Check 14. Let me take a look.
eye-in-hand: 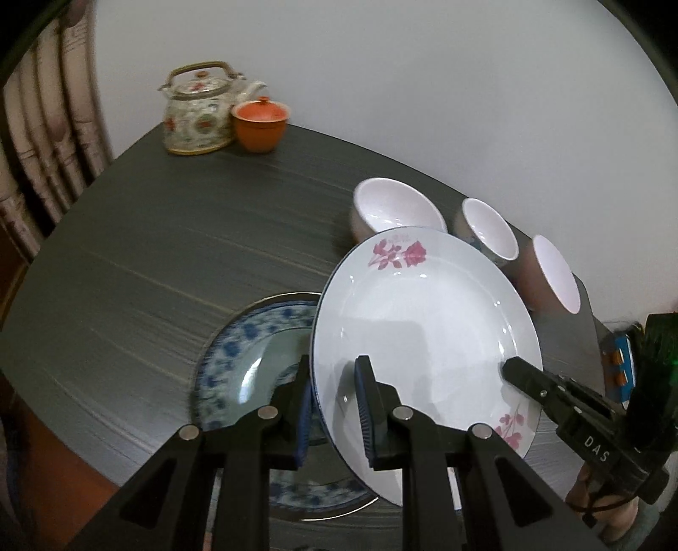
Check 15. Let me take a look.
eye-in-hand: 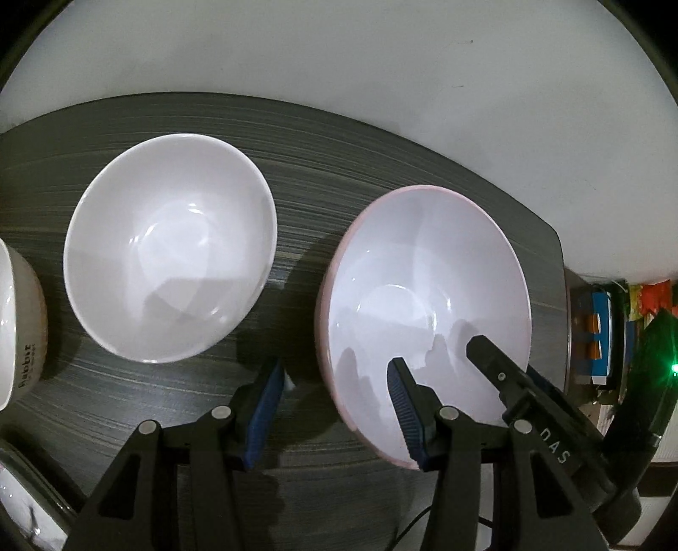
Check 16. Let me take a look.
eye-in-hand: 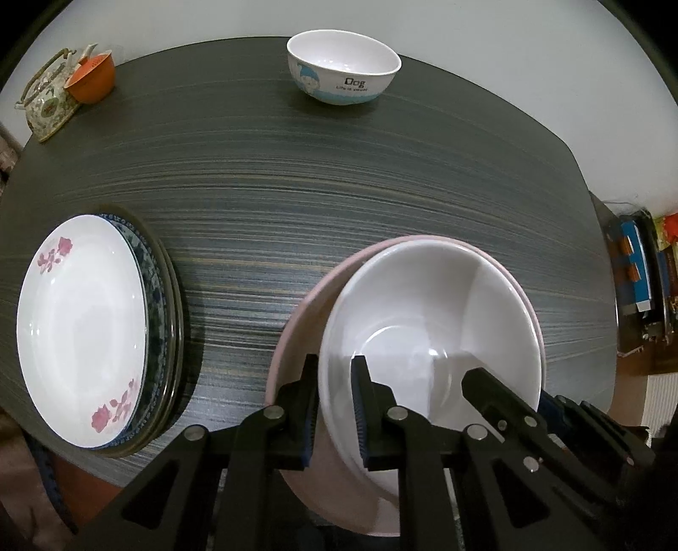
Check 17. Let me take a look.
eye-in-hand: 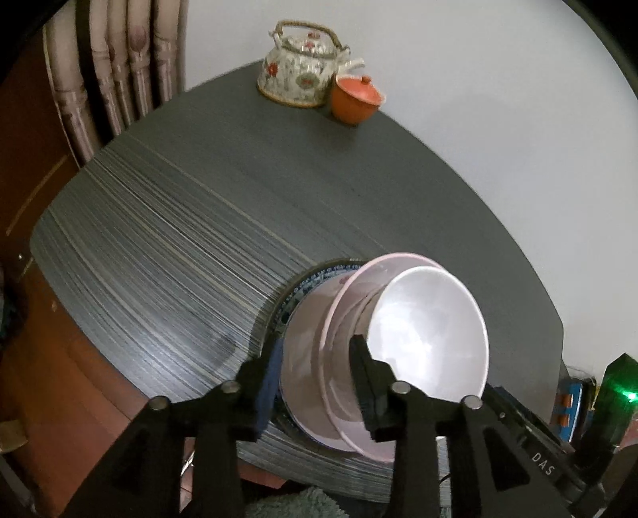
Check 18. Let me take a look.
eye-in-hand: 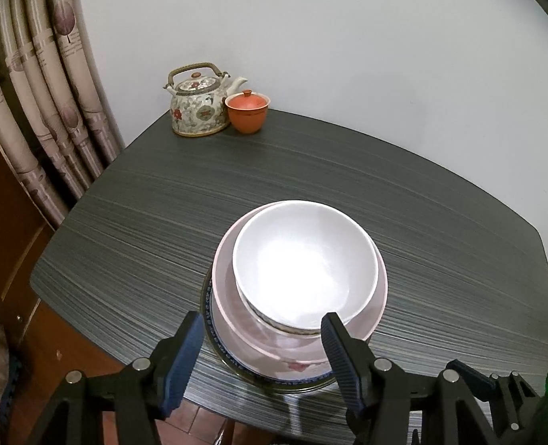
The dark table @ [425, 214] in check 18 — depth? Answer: About 34.6cm.
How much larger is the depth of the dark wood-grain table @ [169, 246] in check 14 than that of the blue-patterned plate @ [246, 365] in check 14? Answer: About 3.8cm.
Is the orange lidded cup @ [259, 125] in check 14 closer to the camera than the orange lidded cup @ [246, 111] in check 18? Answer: Yes.
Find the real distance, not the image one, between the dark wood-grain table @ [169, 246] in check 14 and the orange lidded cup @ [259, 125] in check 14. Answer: About 19.6cm.
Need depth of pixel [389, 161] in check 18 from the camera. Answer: About 44.0cm.
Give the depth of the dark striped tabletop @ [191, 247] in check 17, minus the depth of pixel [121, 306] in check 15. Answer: 7.1cm.
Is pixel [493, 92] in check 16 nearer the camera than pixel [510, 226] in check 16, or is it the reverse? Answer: Pixel [510, 226] in check 16.
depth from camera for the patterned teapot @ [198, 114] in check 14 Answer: About 26.5cm.
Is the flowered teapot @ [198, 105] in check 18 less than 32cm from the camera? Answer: No.
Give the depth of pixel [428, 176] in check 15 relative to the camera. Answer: About 22.4cm.
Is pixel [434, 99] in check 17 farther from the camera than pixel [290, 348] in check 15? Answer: Yes.
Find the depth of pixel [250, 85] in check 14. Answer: About 30.2cm.
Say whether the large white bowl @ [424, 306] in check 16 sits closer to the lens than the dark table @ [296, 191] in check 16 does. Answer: Yes.
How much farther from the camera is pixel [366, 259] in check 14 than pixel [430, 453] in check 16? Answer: 8.6cm.
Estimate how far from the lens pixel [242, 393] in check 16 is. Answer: About 13.3cm.
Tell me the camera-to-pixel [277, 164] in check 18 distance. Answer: About 39.2cm.
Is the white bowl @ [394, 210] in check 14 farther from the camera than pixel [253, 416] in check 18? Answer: Yes.
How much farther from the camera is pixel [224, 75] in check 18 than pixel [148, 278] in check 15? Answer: 31.0cm.
